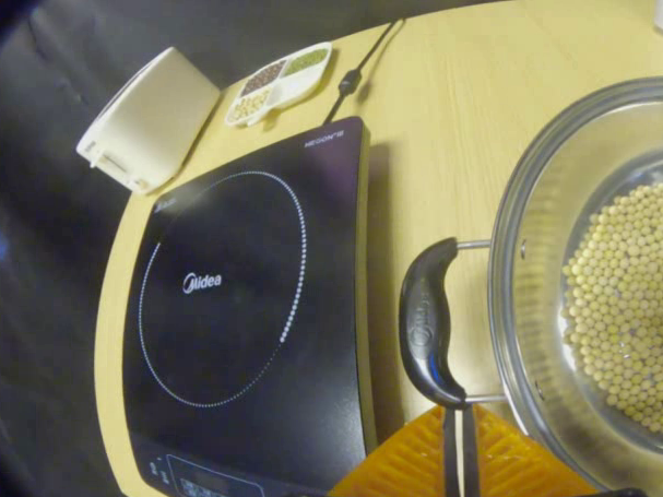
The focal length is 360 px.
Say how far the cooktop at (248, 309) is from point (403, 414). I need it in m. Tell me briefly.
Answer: About 0.123 metres, straight-line.
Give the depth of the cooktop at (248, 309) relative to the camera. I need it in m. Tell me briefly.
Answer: About 0.223 metres from the camera.
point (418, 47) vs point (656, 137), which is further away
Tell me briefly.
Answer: Point (418, 47), I'd say.
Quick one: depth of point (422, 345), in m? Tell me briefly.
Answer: Approximately 0.129 metres.
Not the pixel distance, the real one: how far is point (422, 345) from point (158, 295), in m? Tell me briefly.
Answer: Looks like 0.248 metres.
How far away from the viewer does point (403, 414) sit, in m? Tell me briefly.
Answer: Depth: 0.193 metres.
